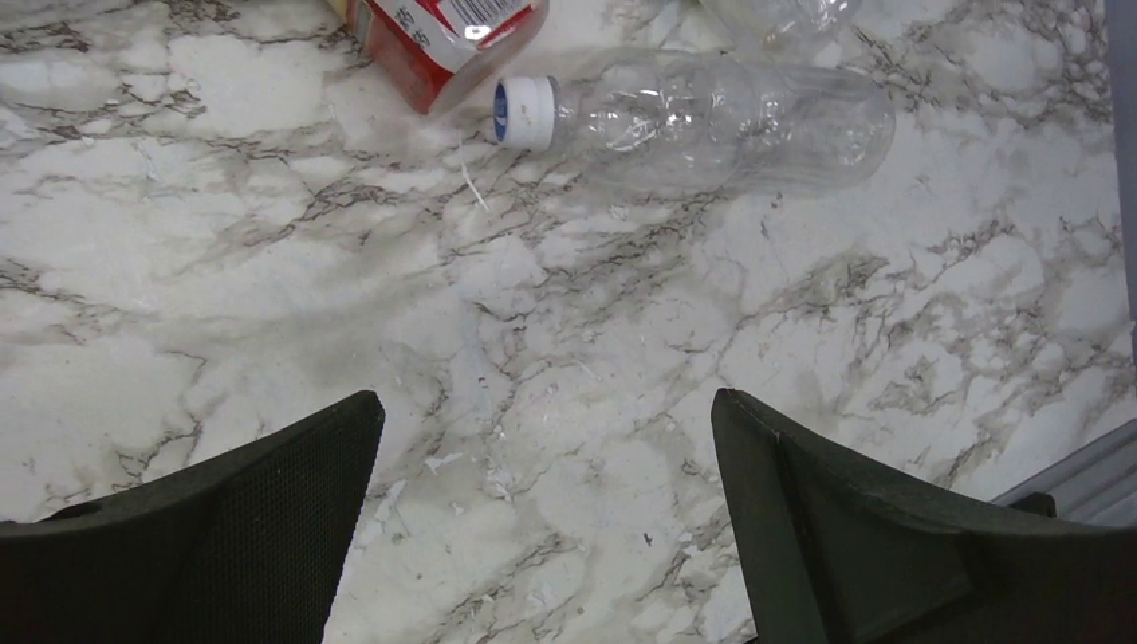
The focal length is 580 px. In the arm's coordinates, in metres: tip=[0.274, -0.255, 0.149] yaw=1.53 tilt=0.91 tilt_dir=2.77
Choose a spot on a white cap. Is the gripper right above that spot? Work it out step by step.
White cap: at (527, 97)
Going straight down, the gripper lands at: (442, 359)
Error right in the image ≈ 0.028 m
Error up in the image ≈ 0.113 m
Image right, in the arm's axes = (cos(yaw), sin(yaw)) = (cos(1.53), sin(1.53)) = (0.041, 0.999)
Image up, in the arm's axes = (-sin(yaw), cos(yaw)) = (-0.999, 0.041)
Move = error right × image right + error up × image up = 0.028 × (0.041, 0.999) + 0.113 × (-0.999, 0.041) = (-0.112, 0.033) m
Target = tip + move = (0.274, -0.255) + (-0.112, 0.033) = (0.162, -0.222) m
Distance to move = √((-0.112)² + 0.033²) = 0.117 m
Lined up (within 0.02 m)? 0.117 ≥ 0.02, so no
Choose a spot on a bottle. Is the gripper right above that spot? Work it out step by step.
Bottle: at (680, 124)
Going straight down, the gripper lands at: (442, 359)
Error right in the image ≈ 0.134 m
Error up in the image ≈ 0.128 m
Image right, in the arm's axes = (cos(yaw), sin(yaw)) = (cos(1.53), sin(1.53)) = (0.041, 0.999)
Image up, in the arm's axes = (-sin(yaw), cos(yaw)) = (-0.999, 0.041)
Move = error right × image right + error up × image up = 0.134 × (0.041, 0.999) + 0.128 × (-0.999, 0.041) = (-0.122, 0.139) m
Target = tip + move = (0.274, -0.255) + (-0.122, 0.139) = (0.152, -0.116) m
Distance to move = √((-0.122)² + 0.139²) = 0.185 m
Lined up (within 0.02 m)? 0.185 ≥ 0.02, so no
